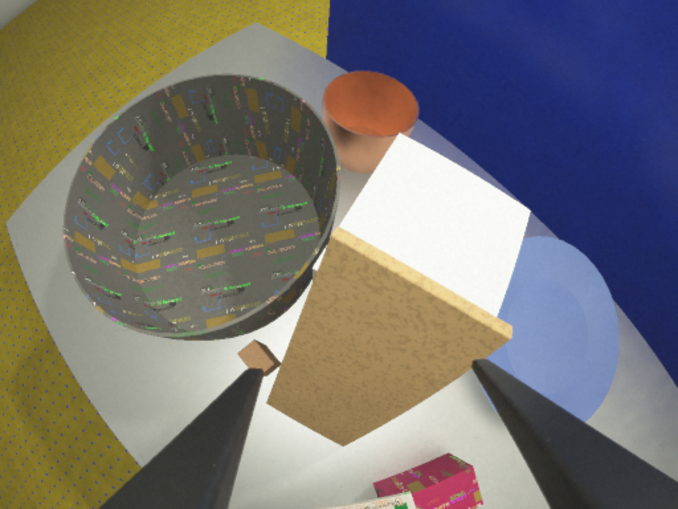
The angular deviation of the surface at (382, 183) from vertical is 90°.
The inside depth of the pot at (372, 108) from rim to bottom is 8.6 cm.
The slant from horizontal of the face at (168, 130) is 86°.
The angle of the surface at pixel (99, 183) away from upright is 3°.
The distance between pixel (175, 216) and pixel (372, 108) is 28.1 cm.
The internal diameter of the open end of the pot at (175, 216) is 24.5 cm.
